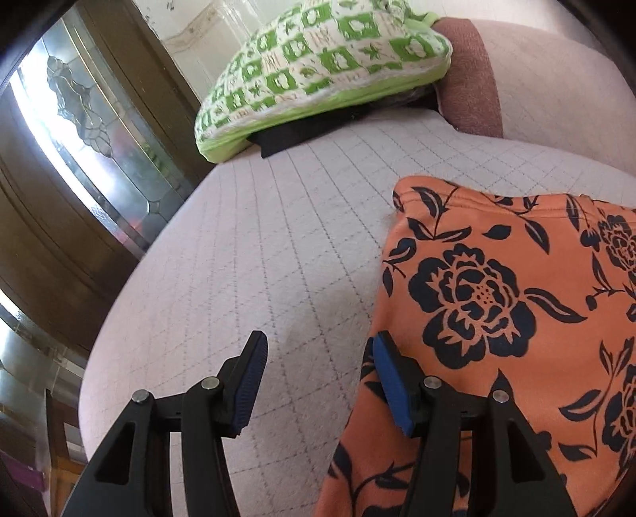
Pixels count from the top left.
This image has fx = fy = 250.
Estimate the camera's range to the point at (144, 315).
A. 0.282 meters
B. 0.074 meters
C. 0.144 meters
A
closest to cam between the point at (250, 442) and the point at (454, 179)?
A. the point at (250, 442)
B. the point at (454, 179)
A
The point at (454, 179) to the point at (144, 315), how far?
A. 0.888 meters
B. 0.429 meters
B
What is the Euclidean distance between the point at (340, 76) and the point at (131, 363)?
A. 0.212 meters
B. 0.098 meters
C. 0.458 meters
C
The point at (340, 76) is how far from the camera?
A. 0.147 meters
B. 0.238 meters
B
